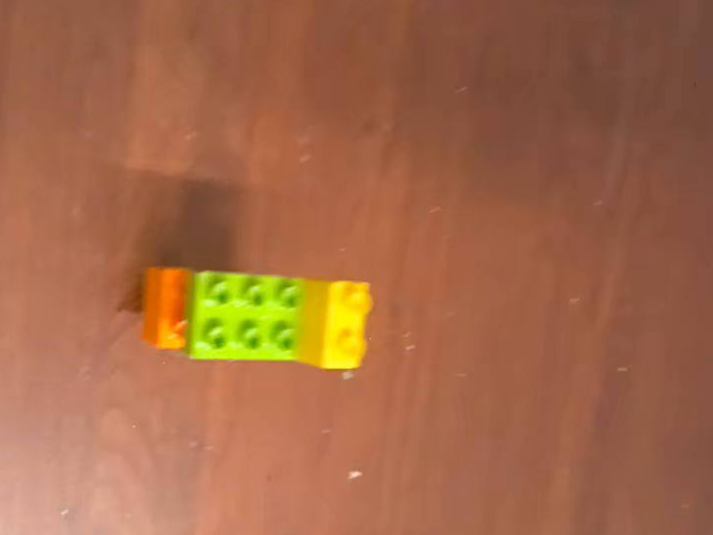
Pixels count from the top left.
Q1. How far is point (x=76, y=50) from me, looking through this camera?
[A] 19.8 centimetres
[B] 28.4 centimetres
A1. B

Q2. Which is the more faraway one, point (x=133, y=450) or point (x=473, y=330)?
[A] point (x=133, y=450)
[B] point (x=473, y=330)
A2. B

Q3. Of point (x=398, y=285) and point (x=270, y=248), which is a longer way from the camera?
[A] point (x=398, y=285)
[B] point (x=270, y=248)
A3. A

Q4. is the camera less than 80 centimetres away from point (x=189, y=434)
[A] No
[B] Yes
A4. B

